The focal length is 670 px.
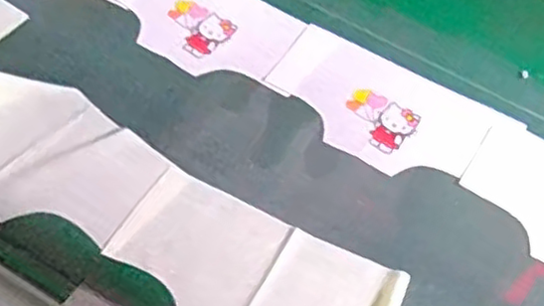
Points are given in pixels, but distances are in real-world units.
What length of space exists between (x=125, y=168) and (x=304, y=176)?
18.2 cm

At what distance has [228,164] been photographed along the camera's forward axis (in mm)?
761

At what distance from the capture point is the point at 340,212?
702 millimetres

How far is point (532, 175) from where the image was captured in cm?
68.6

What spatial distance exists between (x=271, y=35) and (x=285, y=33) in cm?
1.8

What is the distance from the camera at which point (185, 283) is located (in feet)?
2.206

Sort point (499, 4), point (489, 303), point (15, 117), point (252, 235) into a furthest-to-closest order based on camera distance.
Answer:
point (499, 4)
point (15, 117)
point (252, 235)
point (489, 303)

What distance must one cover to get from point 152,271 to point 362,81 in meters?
0.307

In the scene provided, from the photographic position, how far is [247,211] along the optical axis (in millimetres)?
696

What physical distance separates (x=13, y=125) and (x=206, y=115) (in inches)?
7.77

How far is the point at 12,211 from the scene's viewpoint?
720mm

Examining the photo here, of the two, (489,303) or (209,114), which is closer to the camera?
(489,303)

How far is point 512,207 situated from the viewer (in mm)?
668

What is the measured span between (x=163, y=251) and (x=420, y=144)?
28.8cm

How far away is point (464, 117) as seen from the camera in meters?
0.739

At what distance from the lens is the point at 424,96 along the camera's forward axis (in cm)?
76.0

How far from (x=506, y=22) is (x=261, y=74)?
0.396 metres

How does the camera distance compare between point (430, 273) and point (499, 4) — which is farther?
point (499, 4)

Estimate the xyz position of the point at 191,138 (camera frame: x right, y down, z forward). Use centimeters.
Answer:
(-8.7, -1.5, 78.3)

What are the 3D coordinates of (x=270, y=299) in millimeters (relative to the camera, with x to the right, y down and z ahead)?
(-2, 138, 637)

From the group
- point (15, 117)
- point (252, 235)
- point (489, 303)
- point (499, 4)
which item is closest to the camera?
point (489, 303)

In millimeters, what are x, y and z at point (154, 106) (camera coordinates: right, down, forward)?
(-129, -51, 805)
